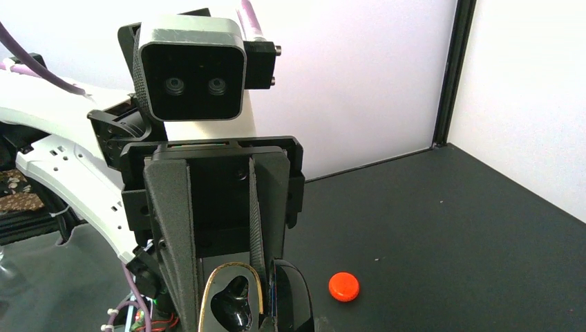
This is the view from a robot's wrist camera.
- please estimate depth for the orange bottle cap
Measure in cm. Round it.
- The camera is 48 cm from the orange bottle cap.
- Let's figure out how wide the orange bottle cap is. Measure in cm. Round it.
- It measures about 5 cm.
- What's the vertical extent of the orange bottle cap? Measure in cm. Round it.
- Its top is 2 cm up.
